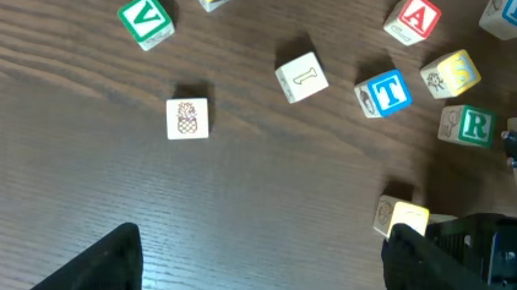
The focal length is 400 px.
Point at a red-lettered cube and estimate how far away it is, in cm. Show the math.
Location: (413, 18)
Opposite edges: (399, 39), (427, 0)
Size in pixels = √((427 - 399)² + (39 - 0)²) = 48 px
Actual size ≈ 3.8 cm
Distance = focal length · actual size / size in pixels = 400 · 3.8 / 48 = 31.7 cm
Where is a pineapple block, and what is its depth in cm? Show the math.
Location: (188, 110)
Opposite edges: (167, 118), (207, 118)
Size in pixels = 207 - 167 = 40 px
Actual size ≈ 3.0 cm
Distance = focal length · actual size / size in pixels = 400 · 3.0 / 40 = 30.0 cm
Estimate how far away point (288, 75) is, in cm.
31.0
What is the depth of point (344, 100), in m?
0.345
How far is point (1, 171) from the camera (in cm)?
30.9
